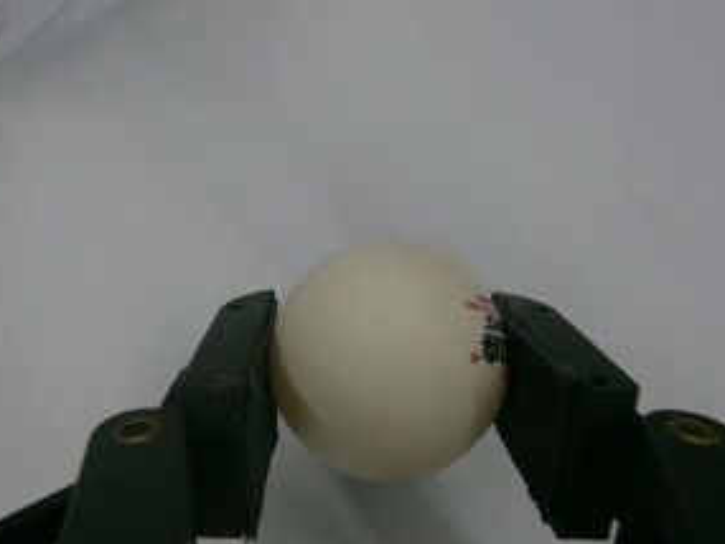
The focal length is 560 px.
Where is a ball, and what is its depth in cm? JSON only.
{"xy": [385, 357], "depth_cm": 7.7}
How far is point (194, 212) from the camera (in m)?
0.155
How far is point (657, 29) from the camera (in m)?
0.192
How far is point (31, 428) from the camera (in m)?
0.130
